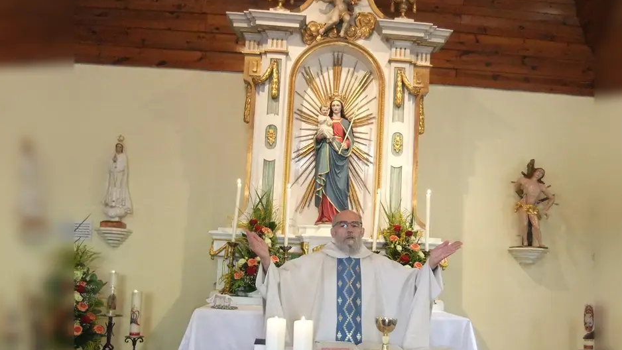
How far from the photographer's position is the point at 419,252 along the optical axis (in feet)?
25.6

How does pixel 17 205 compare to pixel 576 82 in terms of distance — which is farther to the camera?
pixel 576 82

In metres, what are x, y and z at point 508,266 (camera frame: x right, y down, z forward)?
(2.85, 1.32, 10.35)

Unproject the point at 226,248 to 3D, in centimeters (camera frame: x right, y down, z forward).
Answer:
(-92, 81, 793)

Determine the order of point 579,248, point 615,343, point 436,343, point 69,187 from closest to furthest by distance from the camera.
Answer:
point 615,343 → point 69,187 → point 436,343 → point 579,248

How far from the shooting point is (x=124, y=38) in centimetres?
1025

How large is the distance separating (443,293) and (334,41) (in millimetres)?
3881

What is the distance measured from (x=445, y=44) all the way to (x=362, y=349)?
19.7ft

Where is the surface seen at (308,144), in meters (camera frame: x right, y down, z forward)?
(-0.03, -0.37, 9.01)

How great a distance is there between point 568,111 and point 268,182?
5053 mm

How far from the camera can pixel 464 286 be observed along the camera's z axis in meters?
10.2

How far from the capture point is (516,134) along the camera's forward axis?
10645 mm

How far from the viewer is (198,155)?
10.2 meters

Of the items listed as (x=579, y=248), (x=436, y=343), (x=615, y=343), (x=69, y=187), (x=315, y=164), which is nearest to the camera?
(x=615, y=343)

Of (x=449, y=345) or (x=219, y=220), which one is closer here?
(x=449, y=345)

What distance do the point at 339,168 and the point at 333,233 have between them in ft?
10.0

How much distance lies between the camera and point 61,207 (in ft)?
2.07

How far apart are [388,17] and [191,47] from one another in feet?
9.02

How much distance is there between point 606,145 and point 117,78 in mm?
10324

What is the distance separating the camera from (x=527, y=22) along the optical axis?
10178mm

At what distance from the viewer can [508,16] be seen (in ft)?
33.2

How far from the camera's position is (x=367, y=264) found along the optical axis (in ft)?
18.8
